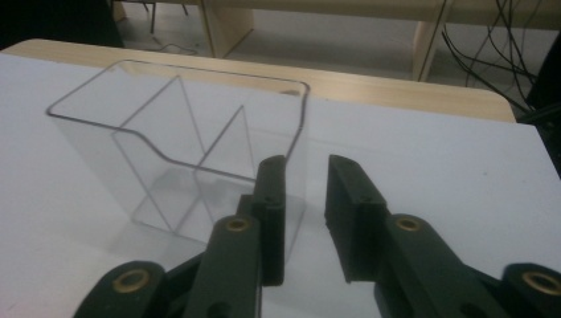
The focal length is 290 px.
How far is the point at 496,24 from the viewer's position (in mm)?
1252

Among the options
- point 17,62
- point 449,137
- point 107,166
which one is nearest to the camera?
point 107,166

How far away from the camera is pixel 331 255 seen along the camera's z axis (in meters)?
0.195

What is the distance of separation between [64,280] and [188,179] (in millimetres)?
128

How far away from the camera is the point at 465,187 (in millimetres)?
229

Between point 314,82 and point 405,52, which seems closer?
point 314,82

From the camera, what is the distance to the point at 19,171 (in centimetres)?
26.5

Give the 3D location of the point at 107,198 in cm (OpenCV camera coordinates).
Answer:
(-14.4, 3.3, 23.9)

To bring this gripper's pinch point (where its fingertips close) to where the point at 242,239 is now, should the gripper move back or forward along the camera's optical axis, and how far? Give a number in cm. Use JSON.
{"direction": "back", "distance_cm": 4.8}

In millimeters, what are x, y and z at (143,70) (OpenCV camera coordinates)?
(-92, -59, 193)

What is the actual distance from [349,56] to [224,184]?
6.249 ft

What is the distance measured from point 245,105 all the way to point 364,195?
0.127 m

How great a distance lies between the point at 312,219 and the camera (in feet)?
0.704

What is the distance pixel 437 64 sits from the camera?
66.07 inches

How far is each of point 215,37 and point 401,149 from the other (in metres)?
1.680

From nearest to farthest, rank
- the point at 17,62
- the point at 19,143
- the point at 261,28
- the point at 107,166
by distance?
the point at 107,166
the point at 19,143
the point at 17,62
the point at 261,28

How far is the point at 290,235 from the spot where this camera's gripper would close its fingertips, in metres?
0.097

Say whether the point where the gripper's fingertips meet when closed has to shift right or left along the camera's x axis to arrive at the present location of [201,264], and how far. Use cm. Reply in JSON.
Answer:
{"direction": "left", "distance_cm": 2.4}

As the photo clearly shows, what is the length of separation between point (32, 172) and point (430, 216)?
34.5 cm

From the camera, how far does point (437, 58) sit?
1713 mm

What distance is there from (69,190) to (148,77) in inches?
5.23

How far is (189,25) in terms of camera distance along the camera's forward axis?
2.186m

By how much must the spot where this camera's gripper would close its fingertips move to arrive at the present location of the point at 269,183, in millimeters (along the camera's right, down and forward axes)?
(-12, 1, -27)

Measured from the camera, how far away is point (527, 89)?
1420mm

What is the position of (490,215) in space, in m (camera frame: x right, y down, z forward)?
(0.155, 0.042, 0.211)

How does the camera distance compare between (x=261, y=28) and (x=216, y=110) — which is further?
(x=261, y=28)
